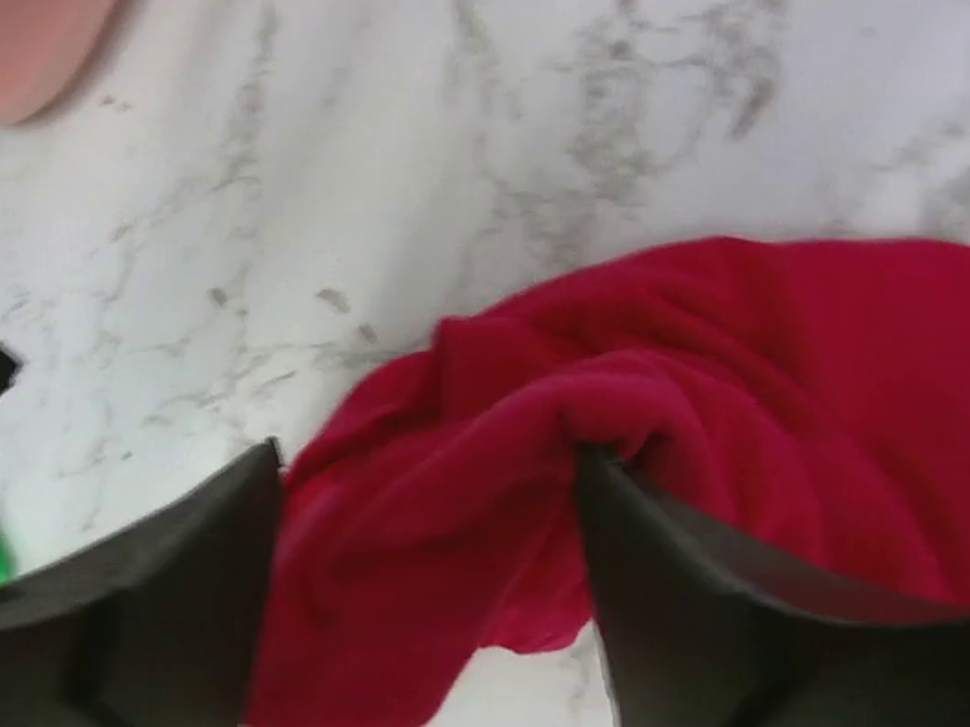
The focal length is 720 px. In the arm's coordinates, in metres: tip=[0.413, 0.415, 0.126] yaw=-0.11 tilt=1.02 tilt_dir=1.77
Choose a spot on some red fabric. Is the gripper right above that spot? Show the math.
Red fabric: pixel (823, 394)
Going straight down, the gripper lands at: (486, 452)
Error right in the image ≈ 0.077 m
Error up in the image ≈ 0.014 m
Image right, in the arm's axes = (cos(yaw), sin(yaw)) = (cos(-0.11), sin(-0.11)) = (0.994, -0.110)
Image up, in the arm's axes = (-sin(yaw), cos(yaw)) = (0.110, 0.994)
Move = error right × image right + error up × image up = 0.077 × (0.994, -0.110) + 0.014 × (0.110, 0.994) = (0.078, 0.005) m
Goal = tip + move = (0.413, 0.415) + (0.078, 0.005) = (0.491, 0.420) m
Distance to move = √(0.078² + 0.005²) = 0.078 m
Lined up (within 0.02 m)? 0.078 ≥ 0.02, so no
